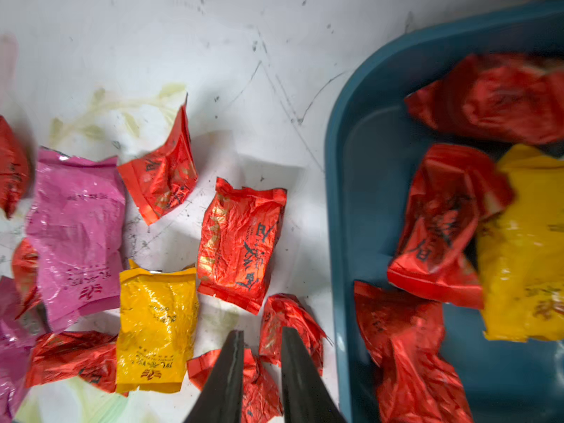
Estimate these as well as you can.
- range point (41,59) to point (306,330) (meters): 0.331
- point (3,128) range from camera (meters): 0.191
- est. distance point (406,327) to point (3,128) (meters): 0.362
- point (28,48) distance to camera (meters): 0.207
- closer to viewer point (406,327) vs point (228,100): point (406,327)
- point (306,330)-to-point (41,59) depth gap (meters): 0.047
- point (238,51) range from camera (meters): 0.187
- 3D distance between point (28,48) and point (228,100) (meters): 0.216
